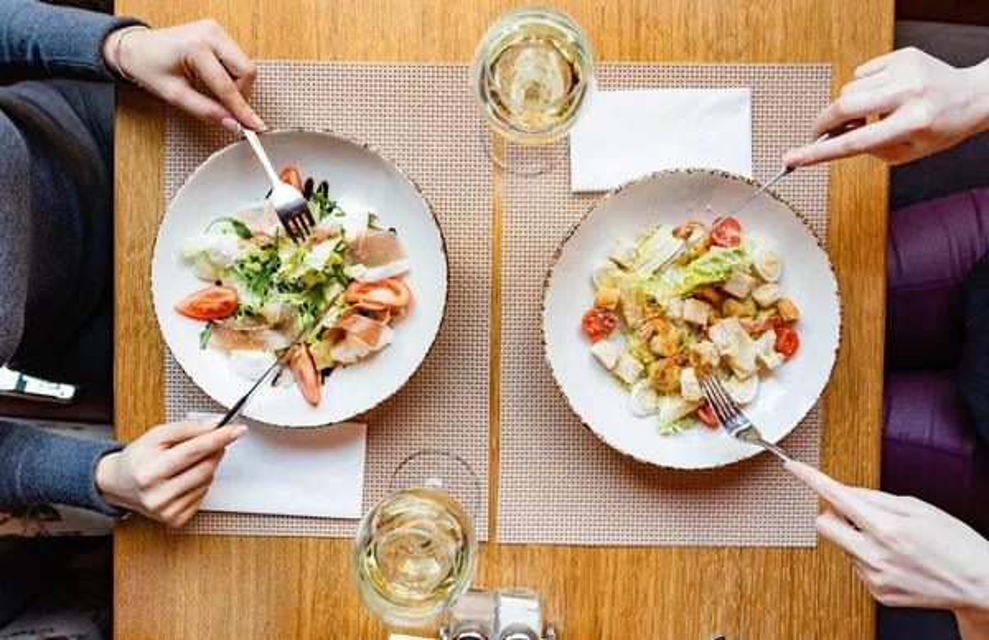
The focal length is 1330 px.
What's the distance to the woven placemat located at (559, 444) from the camera position? Use cm. Use a full sentence.
The distance between the camera and the woven placemat located at (559, 444) comes out to 120.9 cm.
How far does the salad plate located at (688, 317) sit from the woven placemat located at (559, 444)? Use cm. Use a full sentence.
Measured in 3D, the distance from the woven placemat located at (559, 444) to the salad plate located at (688, 317) is 16.7 cm.
Estimate the camera's range to the knife located at (757, 193). Use cm. Use a full sentence.
Relative to the camera, the knife located at (757, 193) sits at a depth of 115.1 cm.
Estimate how far the knife located at (757, 193) lies from the white plate located at (678, 208) in the physical scene. Use cm. Use a full sentence.
The distance from the white plate located at (678, 208) to the knife located at (757, 193) is 6.9 cm.
